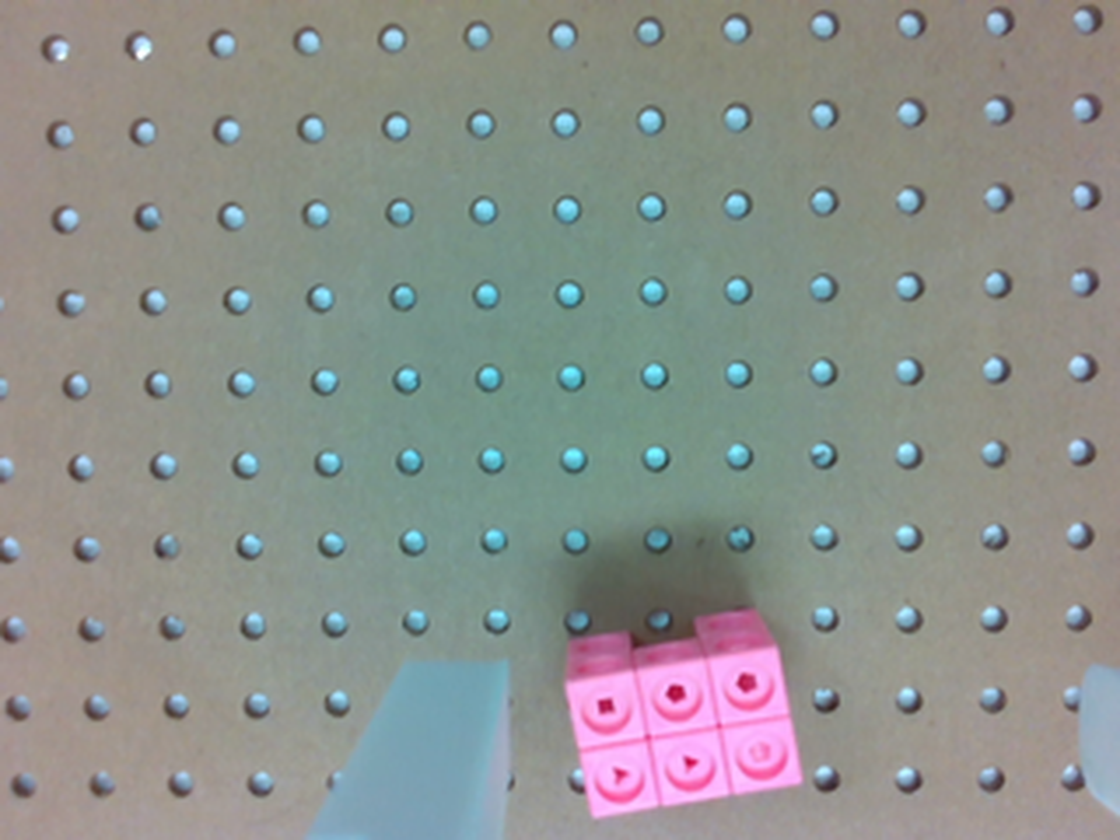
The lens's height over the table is 0.325 m.
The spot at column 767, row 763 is 0.038 m above the table.
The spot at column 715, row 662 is 0.039 m above the table.
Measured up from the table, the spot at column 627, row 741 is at 0.040 m.
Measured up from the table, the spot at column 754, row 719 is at 0.040 m.
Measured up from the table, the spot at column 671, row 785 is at 0.040 m.
